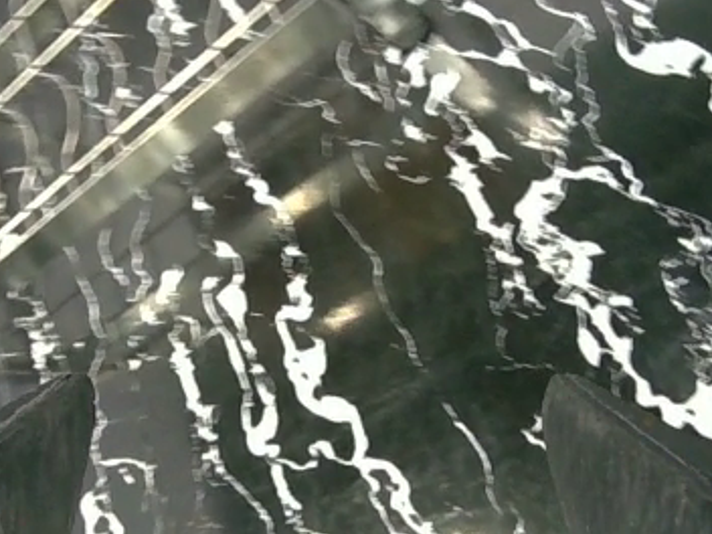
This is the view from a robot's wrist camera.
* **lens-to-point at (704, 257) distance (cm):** 32.6
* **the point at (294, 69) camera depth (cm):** 44.0
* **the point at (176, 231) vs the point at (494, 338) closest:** point at (494, 338)
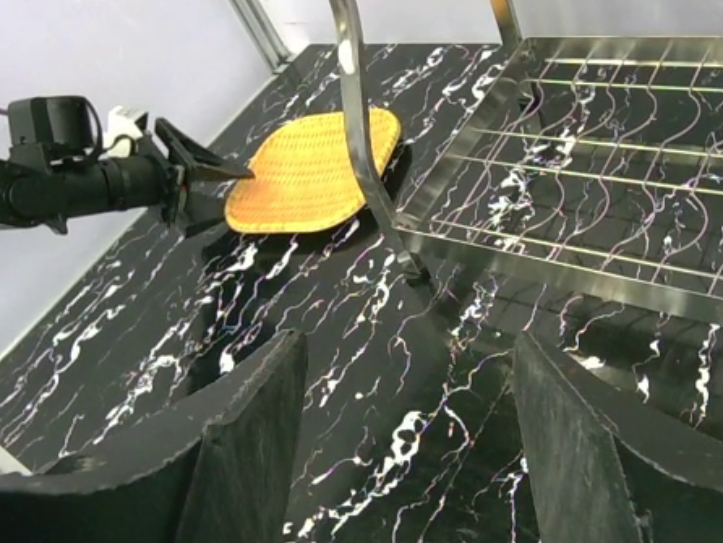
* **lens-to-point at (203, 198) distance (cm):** 76.0
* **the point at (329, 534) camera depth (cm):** 46.8
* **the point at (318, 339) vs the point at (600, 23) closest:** point at (318, 339)
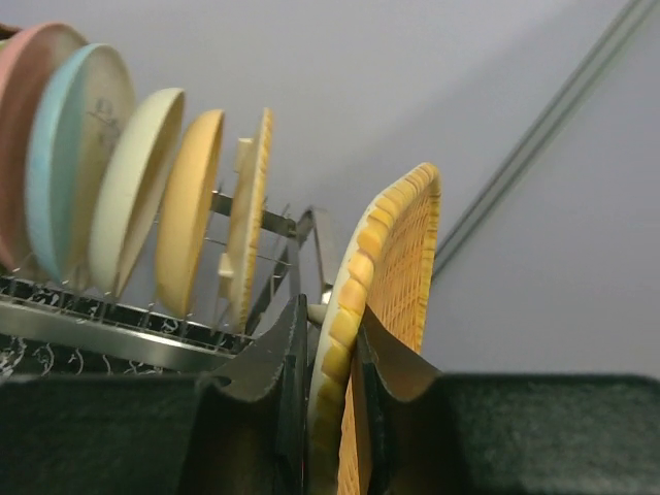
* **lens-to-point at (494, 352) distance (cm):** 56.8
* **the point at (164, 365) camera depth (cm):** 31.8
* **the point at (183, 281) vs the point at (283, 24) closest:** point at (183, 281)
